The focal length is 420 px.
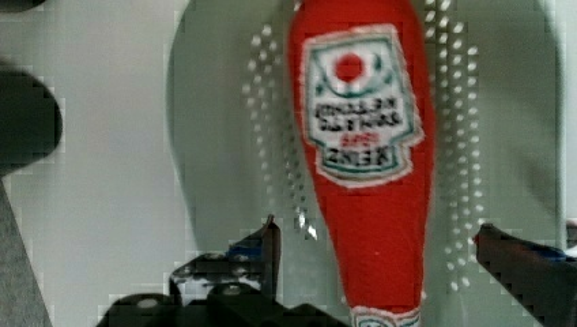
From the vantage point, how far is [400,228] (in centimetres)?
18.5

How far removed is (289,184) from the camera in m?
0.23

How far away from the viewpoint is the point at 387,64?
0.570ft

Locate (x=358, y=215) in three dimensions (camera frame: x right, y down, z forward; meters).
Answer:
(0.028, 0.024, 0.186)

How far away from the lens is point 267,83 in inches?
8.71

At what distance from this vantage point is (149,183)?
0.774 ft

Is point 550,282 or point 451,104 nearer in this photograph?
point 550,282

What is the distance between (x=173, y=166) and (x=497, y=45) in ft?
0.59

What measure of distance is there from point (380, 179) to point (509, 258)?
0.192 ft

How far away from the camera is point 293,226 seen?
23.2cm

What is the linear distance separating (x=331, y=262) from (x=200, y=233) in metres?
0.07

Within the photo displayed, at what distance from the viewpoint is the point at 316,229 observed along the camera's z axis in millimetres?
231

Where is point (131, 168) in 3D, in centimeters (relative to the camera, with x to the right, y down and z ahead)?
(-9.1, 0.4, 23.5)

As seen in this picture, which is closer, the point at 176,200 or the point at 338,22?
the point at 338,22

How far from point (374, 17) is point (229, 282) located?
4.73 inches

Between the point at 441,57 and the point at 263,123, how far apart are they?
0.10 m

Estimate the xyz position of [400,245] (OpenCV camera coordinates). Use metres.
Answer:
(0.047, 0.038, 0.186)

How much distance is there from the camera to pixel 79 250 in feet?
0.77

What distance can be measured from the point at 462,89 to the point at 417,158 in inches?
2.18

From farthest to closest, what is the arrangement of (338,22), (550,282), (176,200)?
(176,200) > (338,22) > (550,282)

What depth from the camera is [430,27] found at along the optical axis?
0.20 m

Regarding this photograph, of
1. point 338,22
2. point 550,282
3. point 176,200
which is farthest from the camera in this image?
point 176,200
